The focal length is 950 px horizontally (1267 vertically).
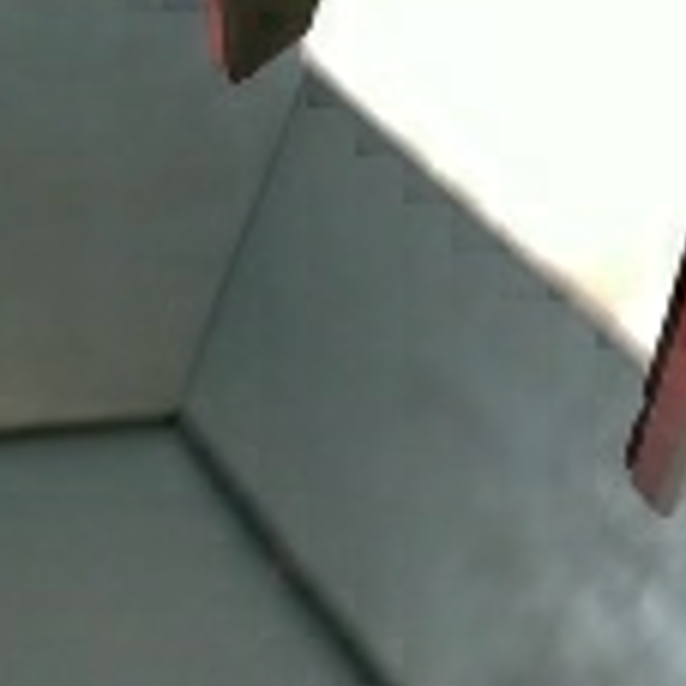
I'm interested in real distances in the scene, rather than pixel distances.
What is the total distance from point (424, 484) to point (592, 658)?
0.11 m

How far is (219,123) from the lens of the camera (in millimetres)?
604

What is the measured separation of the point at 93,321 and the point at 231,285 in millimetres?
104

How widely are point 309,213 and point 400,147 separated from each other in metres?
0.07

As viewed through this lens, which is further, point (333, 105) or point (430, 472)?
point (333, 105)

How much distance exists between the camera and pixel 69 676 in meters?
0.39

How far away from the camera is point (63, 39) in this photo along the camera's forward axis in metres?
0.52

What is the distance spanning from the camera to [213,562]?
0.48 metres

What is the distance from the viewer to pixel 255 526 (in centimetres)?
52.2

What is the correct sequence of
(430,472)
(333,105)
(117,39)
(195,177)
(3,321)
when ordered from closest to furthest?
(3,321) < (430,472) < (117,39) < (195,177) < (333,105)

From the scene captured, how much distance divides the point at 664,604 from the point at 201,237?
31.3cm

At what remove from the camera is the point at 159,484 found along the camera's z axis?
514mm

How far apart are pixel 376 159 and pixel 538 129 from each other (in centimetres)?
15.9

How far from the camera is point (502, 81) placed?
2.408 ft

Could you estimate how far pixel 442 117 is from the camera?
2.513ft

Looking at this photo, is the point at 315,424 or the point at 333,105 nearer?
the point at 315,424

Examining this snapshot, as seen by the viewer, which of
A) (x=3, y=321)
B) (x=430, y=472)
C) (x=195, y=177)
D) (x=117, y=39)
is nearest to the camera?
(x=3, y=321)

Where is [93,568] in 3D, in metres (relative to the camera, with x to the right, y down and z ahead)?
(-0.116, 0.079, 0.441)

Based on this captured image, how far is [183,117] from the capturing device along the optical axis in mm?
581

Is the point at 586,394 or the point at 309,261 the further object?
the point at 309,261

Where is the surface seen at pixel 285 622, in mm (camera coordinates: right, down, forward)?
(-29, 107, 477)

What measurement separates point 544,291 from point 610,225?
0.13 metres

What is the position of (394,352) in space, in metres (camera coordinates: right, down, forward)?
(0.030, 0.004, 0.552)
